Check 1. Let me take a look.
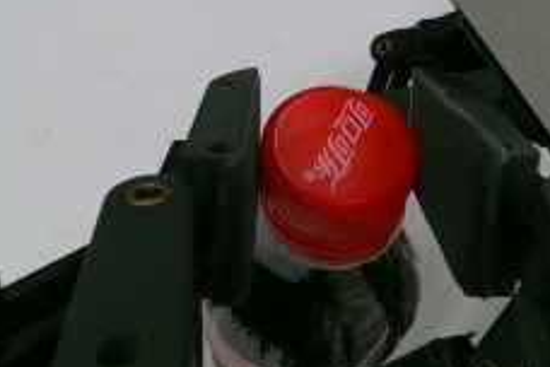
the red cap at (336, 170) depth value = 10.2 cm
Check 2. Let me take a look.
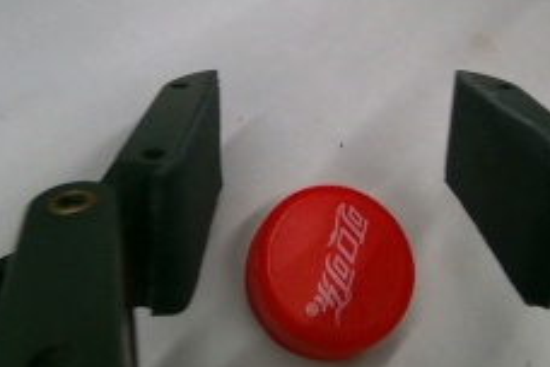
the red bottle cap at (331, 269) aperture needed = 3.1 cm
